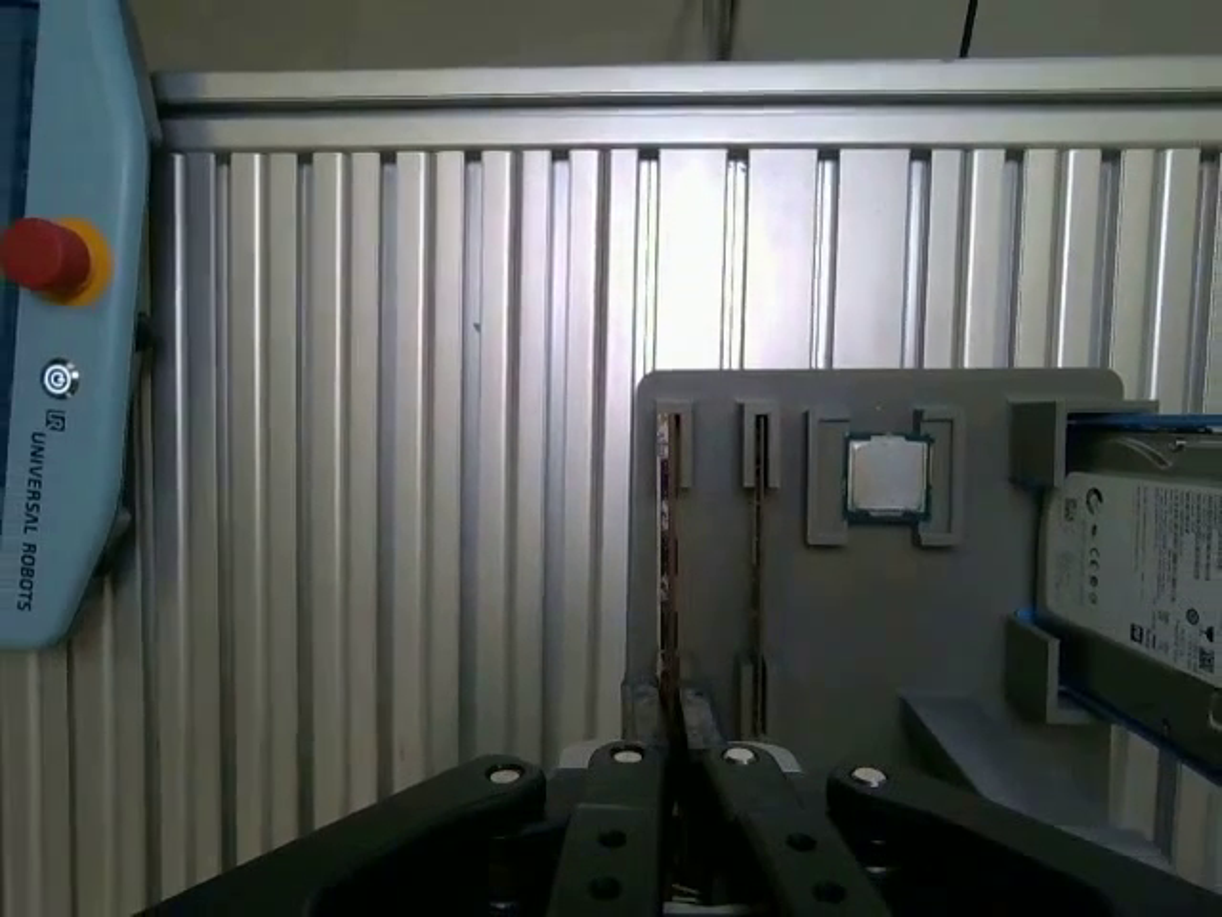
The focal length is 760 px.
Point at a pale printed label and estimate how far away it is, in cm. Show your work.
Position in the image: (1158, 545)
Edge pixels: (1132, 478), (1132, 646)
Apparent size = 646 - 478 = 168 px
Actual size ≈ 5.8 cm
Depth = focal length · actual size / apparent size = 760 · 5.8 / 168 = 26.2 cm
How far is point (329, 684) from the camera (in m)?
0.36
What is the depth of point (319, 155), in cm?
34.4
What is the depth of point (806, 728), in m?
0.33
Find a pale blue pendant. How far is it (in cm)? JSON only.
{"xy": [60, 440], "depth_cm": 32.0}
